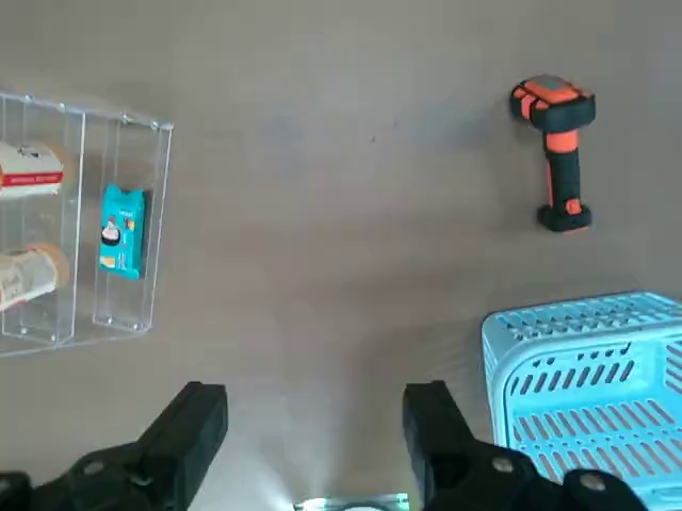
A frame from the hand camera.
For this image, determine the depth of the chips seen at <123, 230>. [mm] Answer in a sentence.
Seen from the camera, the chips seen at <123, 230> lies at a depth of 568 millimeters.
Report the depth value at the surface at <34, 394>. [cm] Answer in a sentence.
From the lens, the surface at <34, 394> is about 68.0 centimeters away.
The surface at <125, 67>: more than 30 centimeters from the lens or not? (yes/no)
yes
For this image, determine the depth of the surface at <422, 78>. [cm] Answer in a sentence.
From where the picture was taken, the surface at <422, 78> is about 53.6 centimeters away.
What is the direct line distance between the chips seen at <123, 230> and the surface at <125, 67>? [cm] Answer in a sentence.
As the crow flies, the chips seen at <123, 230> to the surface at <125, 67> is 21.8 centimeters.
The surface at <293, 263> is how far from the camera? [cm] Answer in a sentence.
The surface at <293, 263> has a depth from the camera of 60.6 centimeters.
